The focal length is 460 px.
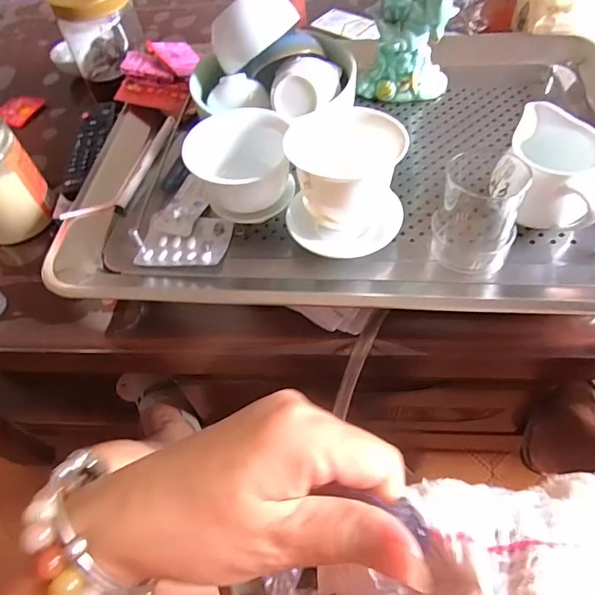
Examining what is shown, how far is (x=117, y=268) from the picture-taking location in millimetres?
417

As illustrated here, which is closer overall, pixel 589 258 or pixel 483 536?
pixel 483 536

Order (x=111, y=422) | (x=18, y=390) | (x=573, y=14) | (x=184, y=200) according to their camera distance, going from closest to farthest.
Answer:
(x=184, y=200) < (x=573, y=14) < (x=18, y=390) < (x=111, y=422)

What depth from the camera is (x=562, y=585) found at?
6.33 inches

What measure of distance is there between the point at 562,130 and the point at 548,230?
3.12 inches

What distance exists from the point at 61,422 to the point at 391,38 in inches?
34.80

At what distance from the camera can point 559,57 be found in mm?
519

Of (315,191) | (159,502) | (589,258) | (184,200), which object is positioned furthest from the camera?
(184,200)

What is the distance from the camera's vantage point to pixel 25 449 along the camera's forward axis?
85.3cm

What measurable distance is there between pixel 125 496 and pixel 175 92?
0.49 m

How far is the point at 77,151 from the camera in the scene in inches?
20.21

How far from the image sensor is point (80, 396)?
1.00 metres

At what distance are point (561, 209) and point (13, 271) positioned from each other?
52.6 cm

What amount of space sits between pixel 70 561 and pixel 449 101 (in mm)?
530

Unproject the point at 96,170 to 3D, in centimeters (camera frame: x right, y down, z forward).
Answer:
(-20.5, -13.0, 47.4)

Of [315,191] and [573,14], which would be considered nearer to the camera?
[315,191]

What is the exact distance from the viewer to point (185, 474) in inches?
6.42

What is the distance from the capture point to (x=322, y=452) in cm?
16.6

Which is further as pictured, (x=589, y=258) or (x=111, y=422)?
(x=111, y=422)

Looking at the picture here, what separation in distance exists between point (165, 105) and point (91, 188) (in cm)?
13.7

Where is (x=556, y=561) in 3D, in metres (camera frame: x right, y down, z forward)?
(0.092, 0.094, 0.165)

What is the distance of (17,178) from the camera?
1.516 feet

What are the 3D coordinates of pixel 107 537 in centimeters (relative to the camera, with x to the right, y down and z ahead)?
(-6.5, 8.3, 16.0)
